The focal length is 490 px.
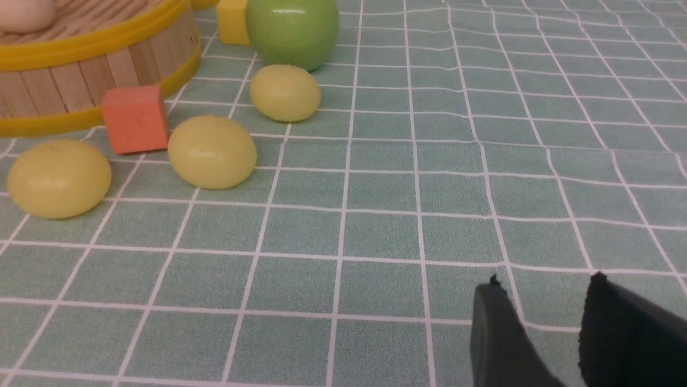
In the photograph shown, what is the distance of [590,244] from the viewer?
287 millimetres

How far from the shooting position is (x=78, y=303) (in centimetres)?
26.6

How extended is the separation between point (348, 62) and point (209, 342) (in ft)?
1.030

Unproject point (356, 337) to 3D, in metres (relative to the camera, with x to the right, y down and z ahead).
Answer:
(0.001, 0.067, 0.240)

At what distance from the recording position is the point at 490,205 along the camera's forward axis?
30.9 cm

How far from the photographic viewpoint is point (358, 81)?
43.2cm

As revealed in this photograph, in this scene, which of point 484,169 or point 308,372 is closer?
point 308,372

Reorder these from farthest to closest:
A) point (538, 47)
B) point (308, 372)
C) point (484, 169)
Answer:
1. point (538, 47)
2. point (484, 169)
3. point (308, 372)

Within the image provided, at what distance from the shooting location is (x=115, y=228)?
31.0 centimetres

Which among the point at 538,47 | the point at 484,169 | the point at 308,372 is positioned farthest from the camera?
the point at 538,47

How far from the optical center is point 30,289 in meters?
0.275

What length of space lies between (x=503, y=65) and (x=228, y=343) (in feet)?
1.201

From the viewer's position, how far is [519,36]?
1.716 ft

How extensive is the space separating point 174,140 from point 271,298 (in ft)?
0.440

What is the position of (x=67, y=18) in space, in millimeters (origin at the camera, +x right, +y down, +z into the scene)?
(-291, -187, 496)

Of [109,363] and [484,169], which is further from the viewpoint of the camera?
[484,169]

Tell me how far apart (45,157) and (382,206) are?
209 mm

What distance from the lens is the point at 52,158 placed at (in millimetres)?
299

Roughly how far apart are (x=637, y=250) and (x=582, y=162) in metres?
0.086

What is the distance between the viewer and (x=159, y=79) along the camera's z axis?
415mm

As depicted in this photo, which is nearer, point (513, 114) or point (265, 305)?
point (265, 305)

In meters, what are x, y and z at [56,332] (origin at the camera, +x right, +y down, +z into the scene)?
(-0.154, 0.067, 0.253)

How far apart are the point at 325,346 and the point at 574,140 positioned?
0.254 m
